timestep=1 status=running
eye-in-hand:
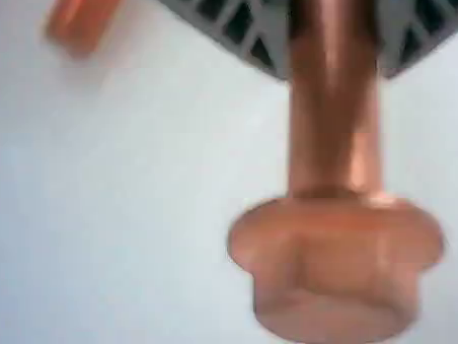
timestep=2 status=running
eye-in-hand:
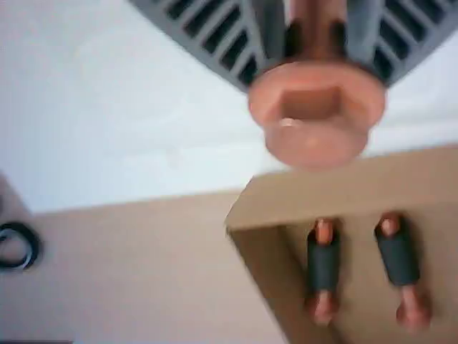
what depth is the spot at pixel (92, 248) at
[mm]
Around 282 millimetres.
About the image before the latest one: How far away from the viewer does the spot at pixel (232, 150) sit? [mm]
Around 177 millimetres.
